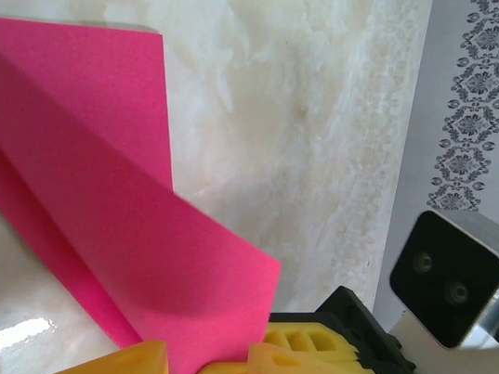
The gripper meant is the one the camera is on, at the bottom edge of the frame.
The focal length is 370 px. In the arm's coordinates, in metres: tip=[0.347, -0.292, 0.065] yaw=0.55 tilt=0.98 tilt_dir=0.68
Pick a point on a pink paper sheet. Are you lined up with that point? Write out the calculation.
Pink paper sheet: pixel (49, 111)
Where the gripper would land, going straight down: (136, 325)
Error right in the picture ≈ -0.008 m
Error up in the picture ≈ 0.060 m
Picture right, in the arm's axes = (cos(yaw), sin(yaw)) = (cos(0.55), sin(0.55)) = (0.853, 0.523)
Picture up, in the arm's axes = (-sin(yaw), cos(yaw)) = (-0.523, 0.853)
Move = error right × picture right + error up × picture up = -0.008 × (0.853, 0.523) + 0.060 × (-0.523, 0.853) = (-0.038, 0.047) m
Goal = tip + move = (0.347, -0.292) + (-0.038, 0.047) = (0.309, -0.245) m
Distance to move = √((-0.038)² + 0.047²) = 0.060 m
Lined up (within 0.02 m)? 0.060 ≥ 0.02, so no
